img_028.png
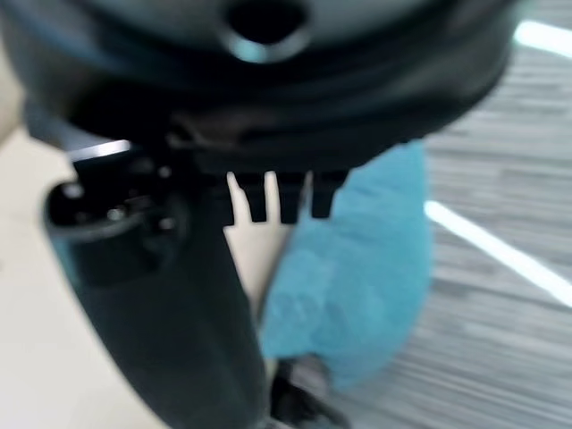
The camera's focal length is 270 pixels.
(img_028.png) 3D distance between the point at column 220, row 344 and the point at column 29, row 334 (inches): 13.7
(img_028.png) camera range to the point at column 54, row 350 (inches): 11.2
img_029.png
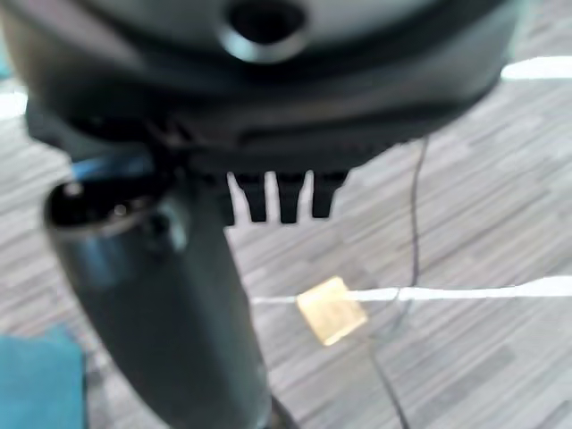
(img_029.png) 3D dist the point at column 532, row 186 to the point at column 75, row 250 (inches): 45.4
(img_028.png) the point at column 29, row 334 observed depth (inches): 11.9
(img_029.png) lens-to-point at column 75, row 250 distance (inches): 2.7
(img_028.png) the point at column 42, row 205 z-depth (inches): 2.6
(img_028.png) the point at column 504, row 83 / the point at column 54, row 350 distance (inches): 44.8
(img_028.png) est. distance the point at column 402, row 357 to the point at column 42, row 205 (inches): 24.7
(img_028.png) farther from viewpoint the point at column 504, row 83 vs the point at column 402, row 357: point at column 504, row 83
